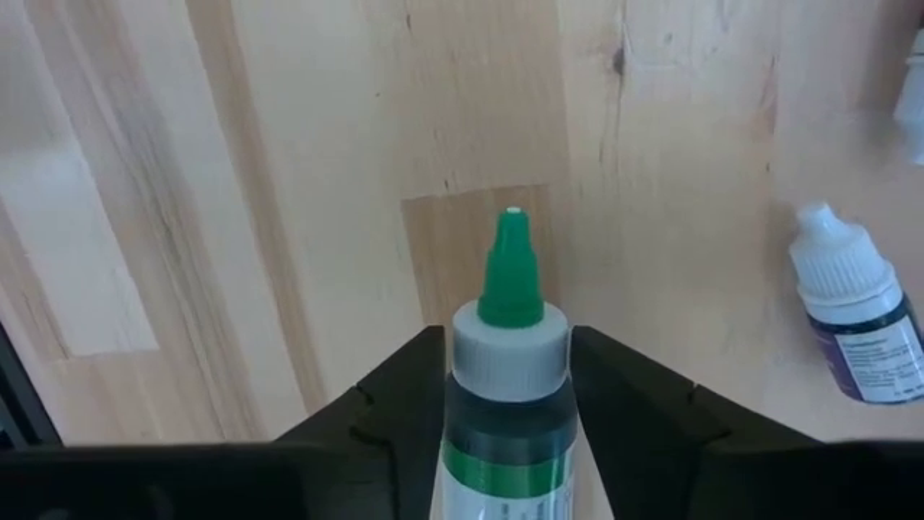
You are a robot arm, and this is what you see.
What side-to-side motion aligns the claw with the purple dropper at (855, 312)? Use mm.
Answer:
74mm to the right.
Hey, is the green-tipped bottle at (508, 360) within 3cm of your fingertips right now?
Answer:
Yes.
